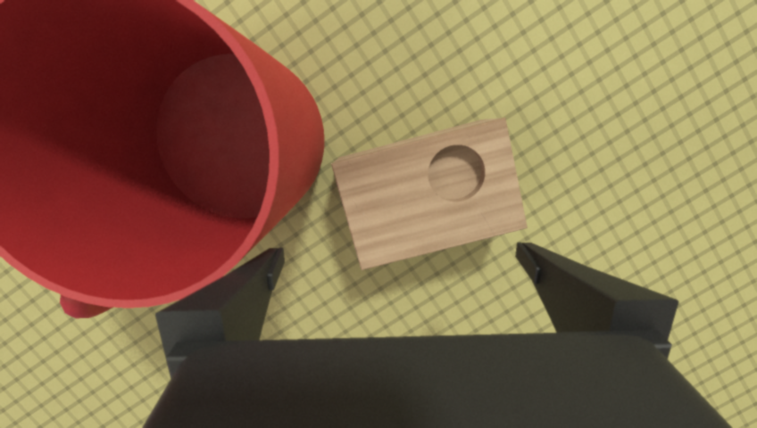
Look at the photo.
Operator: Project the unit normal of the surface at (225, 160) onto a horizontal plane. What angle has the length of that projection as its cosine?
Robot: 90 deg
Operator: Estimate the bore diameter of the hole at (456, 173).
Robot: 26 millimetres
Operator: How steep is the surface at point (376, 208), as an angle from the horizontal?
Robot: 0 deg
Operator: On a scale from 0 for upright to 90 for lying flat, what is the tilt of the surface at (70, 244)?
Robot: 0 deg
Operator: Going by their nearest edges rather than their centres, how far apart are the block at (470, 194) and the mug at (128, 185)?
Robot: 8 millimetres
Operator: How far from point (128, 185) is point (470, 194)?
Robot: 158 millimetres
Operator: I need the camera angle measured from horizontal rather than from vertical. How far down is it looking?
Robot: 79 deg
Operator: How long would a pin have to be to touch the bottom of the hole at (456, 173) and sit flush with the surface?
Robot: 8 millimetres
